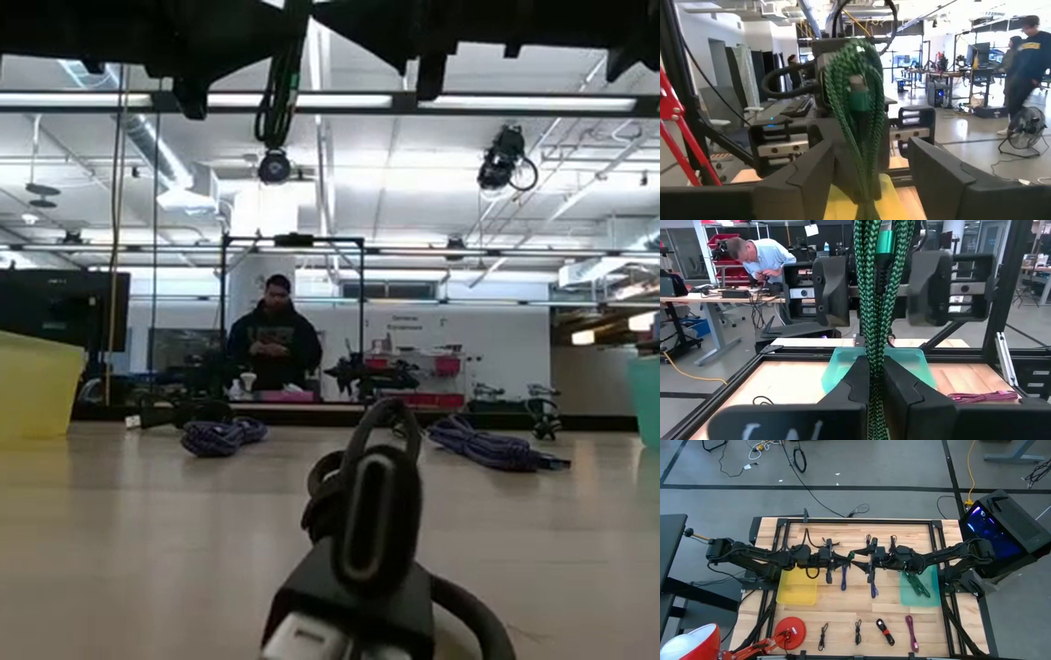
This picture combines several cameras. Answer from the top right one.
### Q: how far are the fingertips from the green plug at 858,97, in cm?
roughly 2.9 cm

